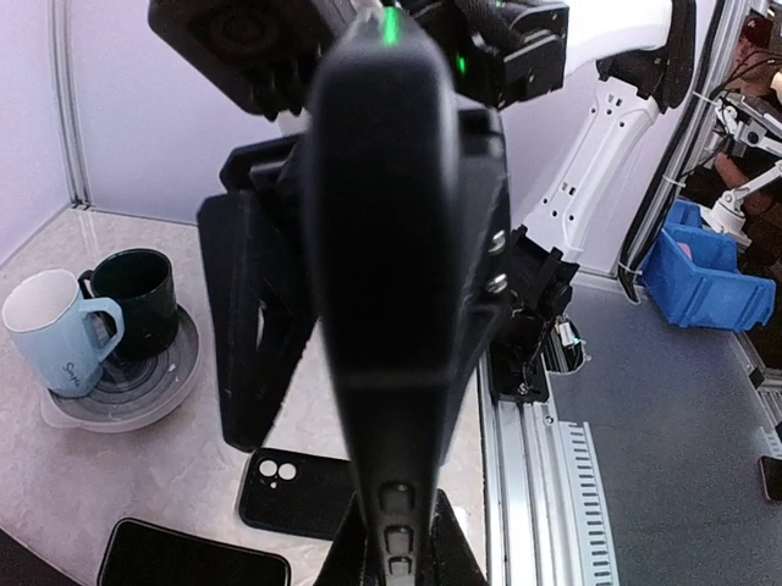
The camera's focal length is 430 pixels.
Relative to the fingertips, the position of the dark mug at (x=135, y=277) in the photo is higher.
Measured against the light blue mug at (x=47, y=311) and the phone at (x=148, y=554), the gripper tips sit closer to the phone.
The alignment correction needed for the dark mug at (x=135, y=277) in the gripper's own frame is 0.28 meters to the left and 0.08 meters down.
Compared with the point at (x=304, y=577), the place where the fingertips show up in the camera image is higher.
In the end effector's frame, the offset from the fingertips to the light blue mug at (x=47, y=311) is 0.31 meters to the left, 0.06 meters down and 0.21 meters forward.
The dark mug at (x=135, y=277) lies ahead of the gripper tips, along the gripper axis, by 0.32 meters.
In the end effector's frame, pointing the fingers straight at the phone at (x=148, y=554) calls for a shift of 0.19 meters to the left and 0.21 meters down.
